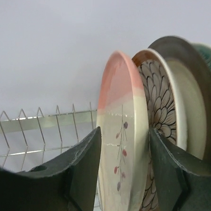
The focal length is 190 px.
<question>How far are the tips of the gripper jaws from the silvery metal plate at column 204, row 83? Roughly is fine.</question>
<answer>3 inches</answer>
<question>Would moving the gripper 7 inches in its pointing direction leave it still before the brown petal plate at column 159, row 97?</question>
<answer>No</answer>
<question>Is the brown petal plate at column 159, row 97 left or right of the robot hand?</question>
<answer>Right</answer>
